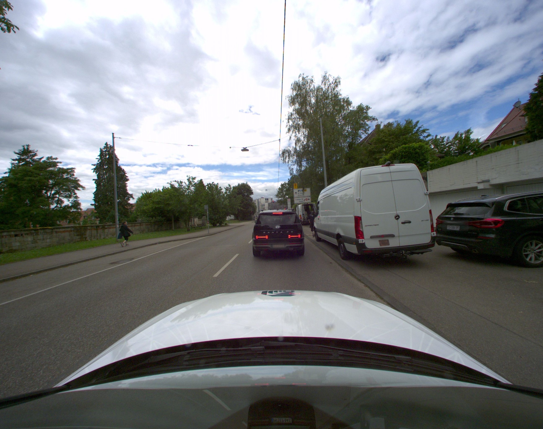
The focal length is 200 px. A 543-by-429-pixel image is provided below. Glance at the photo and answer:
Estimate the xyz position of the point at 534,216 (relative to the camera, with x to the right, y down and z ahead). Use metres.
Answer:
(5.80, 0.06, 4.54)

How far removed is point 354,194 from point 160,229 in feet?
96.1

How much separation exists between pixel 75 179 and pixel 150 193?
915 inches

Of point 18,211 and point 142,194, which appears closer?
point 142,194

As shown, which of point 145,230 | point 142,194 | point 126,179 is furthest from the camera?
point 126,179

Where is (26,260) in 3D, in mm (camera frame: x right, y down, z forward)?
(-11547, 2164, 9417)

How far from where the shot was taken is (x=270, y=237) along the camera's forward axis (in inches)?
265

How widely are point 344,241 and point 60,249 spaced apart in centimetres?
1653

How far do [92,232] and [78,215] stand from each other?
134ft

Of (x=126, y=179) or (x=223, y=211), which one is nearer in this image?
(x=223, y=211)

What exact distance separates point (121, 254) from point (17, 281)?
4066 millimetres

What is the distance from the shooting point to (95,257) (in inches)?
380

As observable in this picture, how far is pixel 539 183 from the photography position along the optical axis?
7.61 m

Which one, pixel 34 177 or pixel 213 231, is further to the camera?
pixel 34 177

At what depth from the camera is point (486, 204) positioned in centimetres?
476

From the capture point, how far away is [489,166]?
28.9 feet

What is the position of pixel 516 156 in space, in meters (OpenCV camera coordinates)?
(9.22, -2.12, 7.75)

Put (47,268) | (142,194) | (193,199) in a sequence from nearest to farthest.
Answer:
(47,268), (193,199), (142,194)

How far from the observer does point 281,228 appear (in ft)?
22.5

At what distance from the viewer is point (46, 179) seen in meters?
39.9

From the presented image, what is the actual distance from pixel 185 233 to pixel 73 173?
39047mm

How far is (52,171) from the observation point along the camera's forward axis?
3664 cm

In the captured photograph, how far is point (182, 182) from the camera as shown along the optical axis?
22498 millimetres
